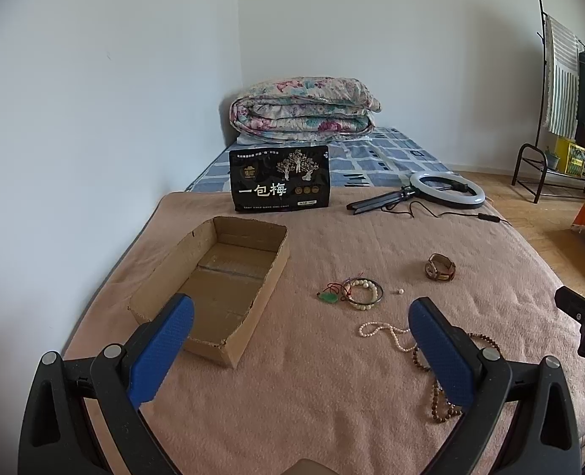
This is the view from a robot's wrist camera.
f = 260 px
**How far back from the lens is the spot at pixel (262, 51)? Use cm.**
Around 134 cm

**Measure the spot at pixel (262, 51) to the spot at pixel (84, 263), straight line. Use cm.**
Around 157 cm

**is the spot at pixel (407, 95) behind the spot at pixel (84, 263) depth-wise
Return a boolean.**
True

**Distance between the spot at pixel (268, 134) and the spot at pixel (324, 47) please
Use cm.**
Around 77 cm

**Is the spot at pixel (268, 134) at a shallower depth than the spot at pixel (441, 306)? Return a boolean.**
False

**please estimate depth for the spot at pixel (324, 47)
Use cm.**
Around 131 cm

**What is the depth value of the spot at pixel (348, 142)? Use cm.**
Around 120 cm

